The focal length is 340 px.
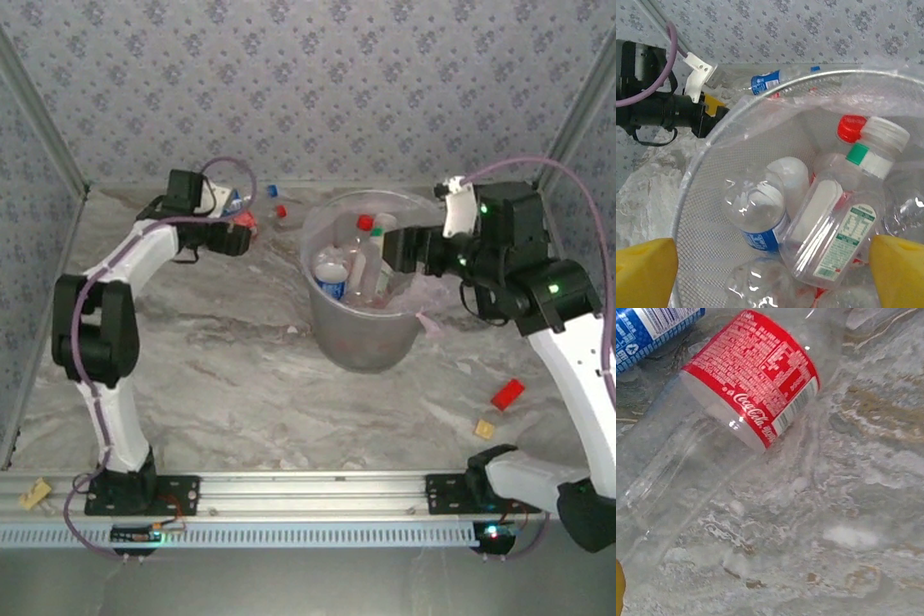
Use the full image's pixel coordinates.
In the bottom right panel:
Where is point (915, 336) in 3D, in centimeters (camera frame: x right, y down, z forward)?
(10.2, -8.8, 22.9)

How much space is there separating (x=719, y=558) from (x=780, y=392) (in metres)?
0.104

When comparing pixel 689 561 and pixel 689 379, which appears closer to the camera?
pixel 689 379

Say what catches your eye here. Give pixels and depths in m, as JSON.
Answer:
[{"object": "Coca-Cola bottle", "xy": [746, 387], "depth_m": 0.153}]

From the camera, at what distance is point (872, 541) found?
20.3cm

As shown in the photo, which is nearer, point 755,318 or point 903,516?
point 755,318

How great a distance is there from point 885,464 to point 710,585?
129 mm

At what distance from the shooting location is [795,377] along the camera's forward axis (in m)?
0.161

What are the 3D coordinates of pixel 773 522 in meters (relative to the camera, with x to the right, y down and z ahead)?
(0.002, 0.036, 0.202)

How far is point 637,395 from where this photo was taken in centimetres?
21.2

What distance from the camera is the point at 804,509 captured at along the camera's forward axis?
205 mm

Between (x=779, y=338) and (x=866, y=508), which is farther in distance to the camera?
(x=866, y=508)

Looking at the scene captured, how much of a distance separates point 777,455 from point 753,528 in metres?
0.047

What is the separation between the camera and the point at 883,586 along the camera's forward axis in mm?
199

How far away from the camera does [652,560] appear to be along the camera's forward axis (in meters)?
0.195

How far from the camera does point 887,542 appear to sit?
20.3 centimetres

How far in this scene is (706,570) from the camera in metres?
0.195

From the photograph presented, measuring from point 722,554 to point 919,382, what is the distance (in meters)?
0.170
